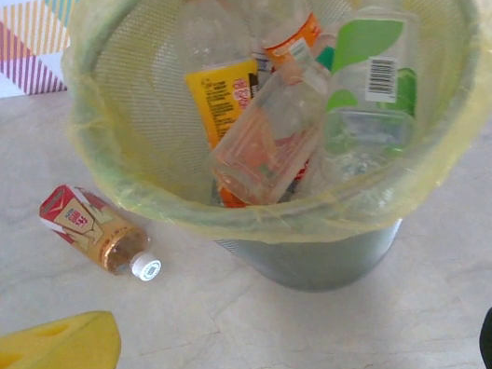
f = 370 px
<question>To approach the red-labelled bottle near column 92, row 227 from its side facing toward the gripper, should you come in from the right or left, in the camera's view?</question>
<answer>right</answer>
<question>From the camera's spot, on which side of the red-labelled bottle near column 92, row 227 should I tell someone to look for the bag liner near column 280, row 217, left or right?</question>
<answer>right</answer>
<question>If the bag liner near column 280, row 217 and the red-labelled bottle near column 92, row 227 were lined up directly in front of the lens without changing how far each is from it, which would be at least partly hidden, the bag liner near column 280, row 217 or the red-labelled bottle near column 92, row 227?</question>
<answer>the red-labelled bottle</answer>
